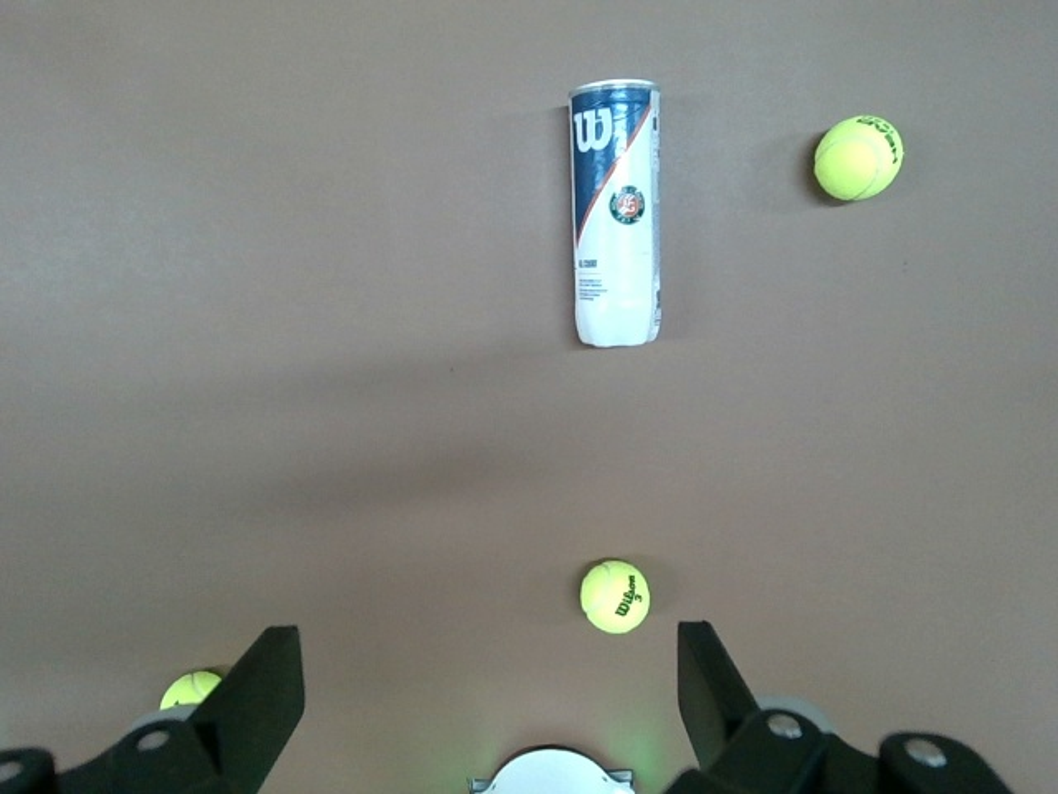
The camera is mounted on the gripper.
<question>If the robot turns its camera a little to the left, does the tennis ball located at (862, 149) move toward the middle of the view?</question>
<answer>no</answer>
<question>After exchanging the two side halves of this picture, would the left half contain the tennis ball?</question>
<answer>yes</answer>
